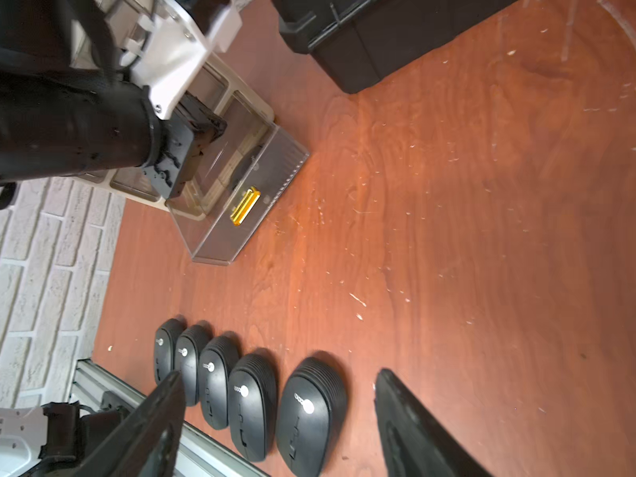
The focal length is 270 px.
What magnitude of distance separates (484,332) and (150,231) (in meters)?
0.58

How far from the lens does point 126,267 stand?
1.820 feet

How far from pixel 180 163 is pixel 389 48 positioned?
0.719 ft

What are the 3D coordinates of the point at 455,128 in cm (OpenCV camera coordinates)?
(12.0, -9.1, 25.7)

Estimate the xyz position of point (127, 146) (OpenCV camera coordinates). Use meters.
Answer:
(-0.132, -0.059, 0.168)

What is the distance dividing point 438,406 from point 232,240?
26.8 cm

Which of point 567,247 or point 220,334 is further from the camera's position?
point 220,334

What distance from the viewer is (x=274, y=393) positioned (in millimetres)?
286

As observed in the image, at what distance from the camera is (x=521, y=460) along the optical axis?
0.19 m

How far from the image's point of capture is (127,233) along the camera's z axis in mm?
587

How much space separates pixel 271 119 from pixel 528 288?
334 millimetres

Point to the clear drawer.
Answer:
(243, 207)

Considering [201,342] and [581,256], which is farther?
[201,342]

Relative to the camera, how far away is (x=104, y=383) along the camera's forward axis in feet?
1.63

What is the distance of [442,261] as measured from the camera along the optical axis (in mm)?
240

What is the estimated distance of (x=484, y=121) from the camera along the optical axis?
24.6cm

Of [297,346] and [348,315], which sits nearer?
[348,315]

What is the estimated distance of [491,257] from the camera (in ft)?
0.74
